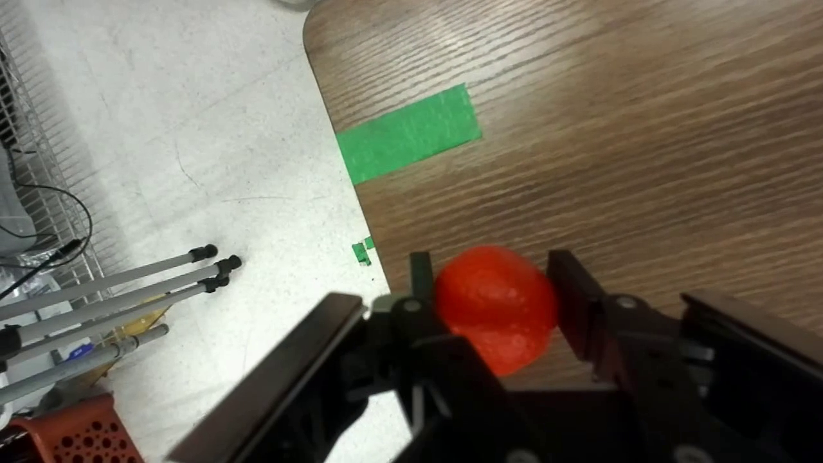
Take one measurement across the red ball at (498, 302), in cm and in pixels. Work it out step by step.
Real span ≈ 4.1 cm
Endpoints: (454, 258), (545, 350)
Apparent span = √((545 − 454)² + (350 − 258)²) = 129 px
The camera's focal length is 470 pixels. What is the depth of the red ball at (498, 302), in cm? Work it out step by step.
Depth = focal length × real span ÷ apparent span = 470 × 4.1 ÷ 129 = 14.9 cm
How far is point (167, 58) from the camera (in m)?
0.931
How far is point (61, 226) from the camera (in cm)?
95.4
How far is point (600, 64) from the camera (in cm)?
18.1
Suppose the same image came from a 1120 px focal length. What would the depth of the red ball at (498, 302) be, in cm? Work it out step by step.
Depth = focal length × real span ÷ apparent span = 1120 × 4.1 ÷ 129 = 35.6 cm
